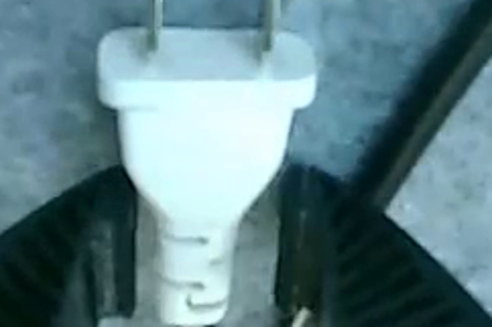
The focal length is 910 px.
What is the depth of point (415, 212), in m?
0.122
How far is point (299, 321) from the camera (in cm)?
12.8
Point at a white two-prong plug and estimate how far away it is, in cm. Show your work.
Pixel: (206, 126)
Edge pixels: (120, 145), (314, 93)
Size in pixels = √((314 − 120)² + (145 − 93)²) = 201 px
Actual size ≈ 2.3 cm
Depth = focal length × actual size / size in pixels = 910 × 2.3 / 201 = 10.4 cm
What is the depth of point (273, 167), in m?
0.106
